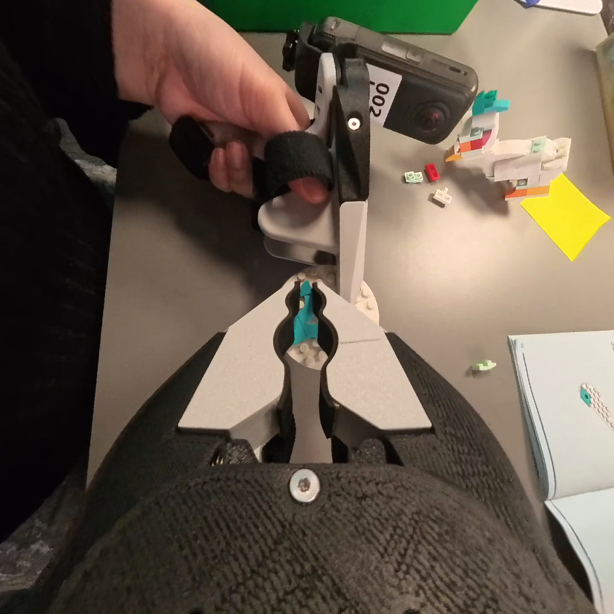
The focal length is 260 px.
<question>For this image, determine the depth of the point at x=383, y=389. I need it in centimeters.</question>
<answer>7.4</answer>
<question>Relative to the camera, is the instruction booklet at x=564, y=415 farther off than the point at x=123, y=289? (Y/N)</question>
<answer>Y.</answer>
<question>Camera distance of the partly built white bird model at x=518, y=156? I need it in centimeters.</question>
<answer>22.3</answer>
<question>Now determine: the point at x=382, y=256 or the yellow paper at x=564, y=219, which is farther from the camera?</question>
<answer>yellow paper at x=564, y=219</answer>
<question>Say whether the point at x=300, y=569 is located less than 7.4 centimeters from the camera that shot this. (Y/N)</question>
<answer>Y.</answer>
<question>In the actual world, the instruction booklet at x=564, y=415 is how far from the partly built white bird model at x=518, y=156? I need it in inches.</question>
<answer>8.8</answer>
